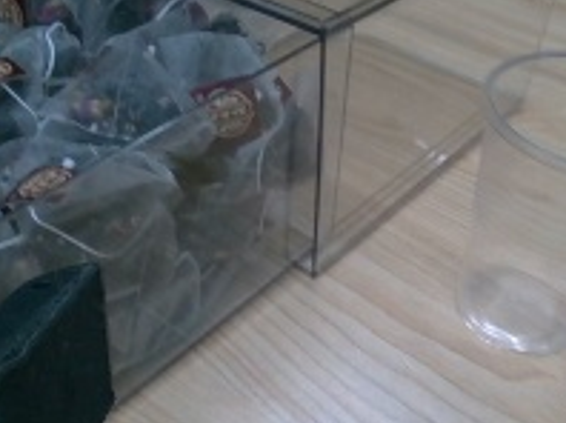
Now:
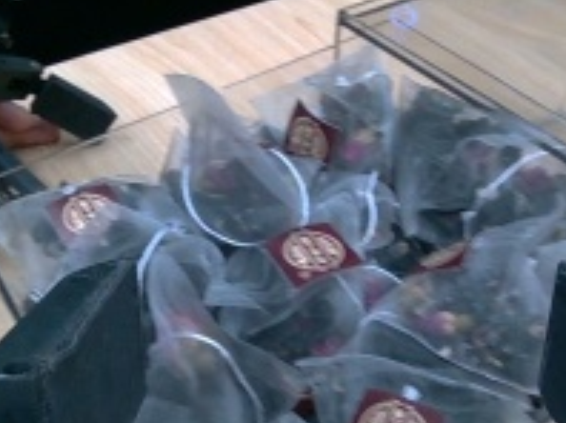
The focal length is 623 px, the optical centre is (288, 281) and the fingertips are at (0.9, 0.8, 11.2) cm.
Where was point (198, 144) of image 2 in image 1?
out of view
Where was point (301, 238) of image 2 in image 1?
out of view
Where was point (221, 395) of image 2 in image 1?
out of view
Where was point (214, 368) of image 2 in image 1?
out of view
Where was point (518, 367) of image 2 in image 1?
[147, 128]
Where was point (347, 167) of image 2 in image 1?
[37, 24]
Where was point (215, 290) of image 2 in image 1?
out of view
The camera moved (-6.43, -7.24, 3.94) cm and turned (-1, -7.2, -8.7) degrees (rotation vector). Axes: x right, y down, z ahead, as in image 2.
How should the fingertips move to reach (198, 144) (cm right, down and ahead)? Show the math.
Match in image 1: out of view, so can't triangulate
Depth by eye ≈ 17.9 cm
Right of the camera = (x - centre x) × depth / focal length = (198 - 288) × 17.9 / 623 = -2.6 cm
Down from the camera = (y - centre y) × depth / focal length = (144 - 281) × 17.9 / 623 = -3.9 cm
From the fingertips = (right, down, depth) - fingertips = (-2.6, -3.9, 17.9) - (0.9, 0.8, 11.2) = (-3.5, -4.7, 6.7) cm
If I closed now, would that point be between the fingertips? no
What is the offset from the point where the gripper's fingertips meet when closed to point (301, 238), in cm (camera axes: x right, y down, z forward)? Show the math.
Match in image 1: out of view, so can't triangulate
Depth by eye ≈ 16.3 cm
Right of the camera = (x - centre x) × depth / focal length = (301 - 288) × 16.3 / 623 = 0.3 cm
Down from the camera = (y - centre y) × depth / focal length = (238 - 281) × 16.3 / 623 = -1.1 cm
From the fingertips = (right, down, depth) - fingertips = (0.3, -1.1, 16.3) - (0.9, 0.8, 11.2) = (-0.6, -1.9, 5.1) cm
If I closed now, would that point be between the fingertips? no
